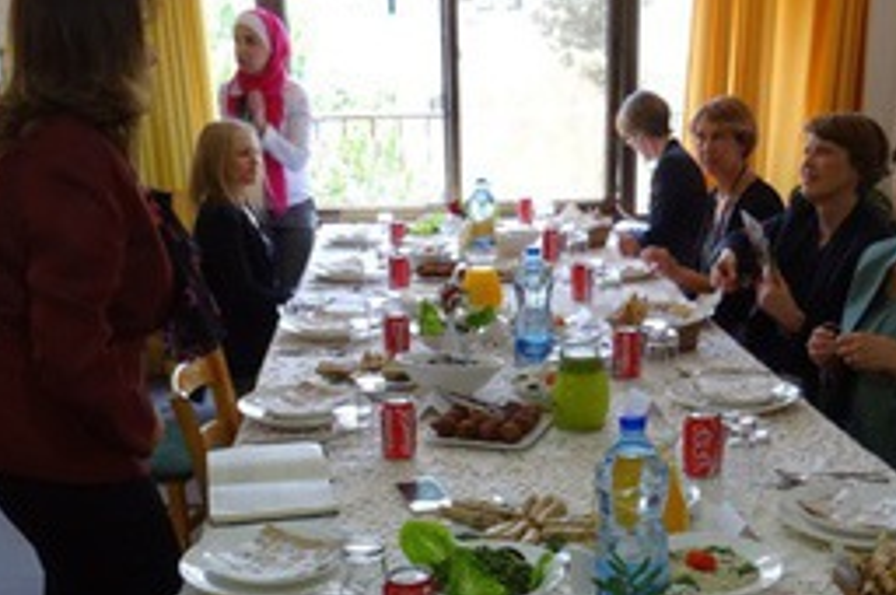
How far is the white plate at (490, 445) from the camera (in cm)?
199.9
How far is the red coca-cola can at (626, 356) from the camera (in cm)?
240.4
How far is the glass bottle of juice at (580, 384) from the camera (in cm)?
205.7
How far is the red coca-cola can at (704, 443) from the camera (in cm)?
182.6
